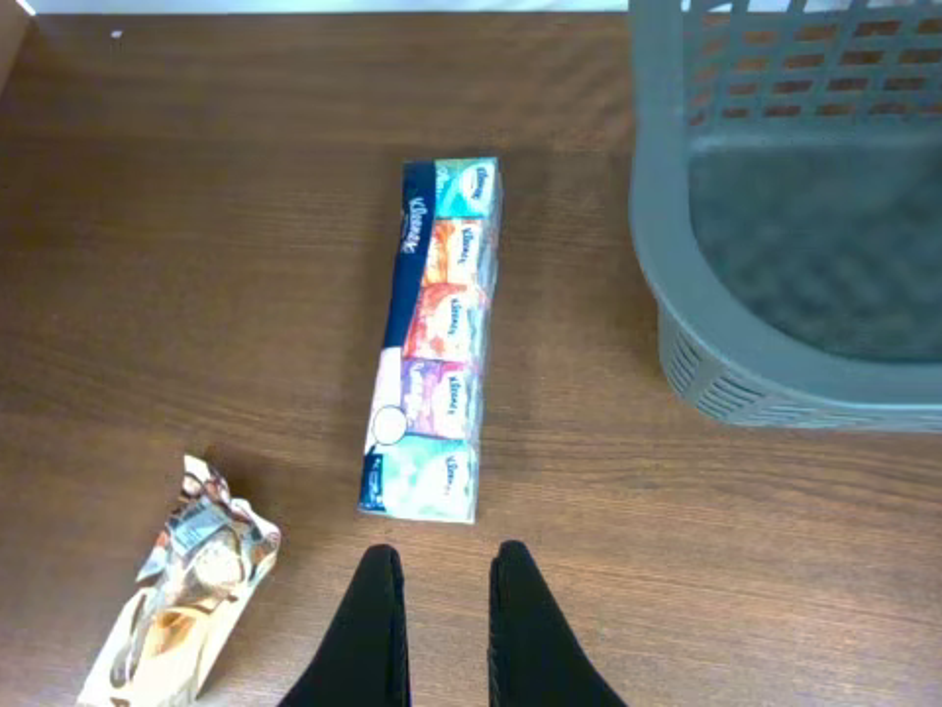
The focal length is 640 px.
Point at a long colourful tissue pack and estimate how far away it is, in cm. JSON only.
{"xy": [420, 470], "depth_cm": 42.1}
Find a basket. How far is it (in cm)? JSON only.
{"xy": [868, 169], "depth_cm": 46.9}
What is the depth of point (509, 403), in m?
0.488
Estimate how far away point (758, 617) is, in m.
0.422
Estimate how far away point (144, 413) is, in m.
0.529
